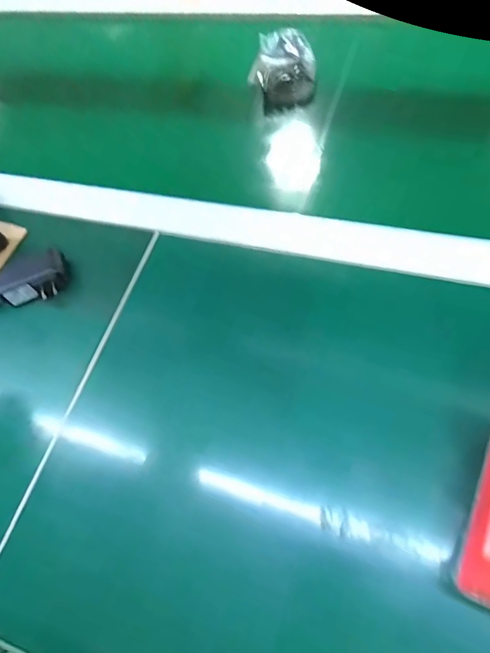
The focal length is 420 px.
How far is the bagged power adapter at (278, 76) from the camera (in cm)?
59.5
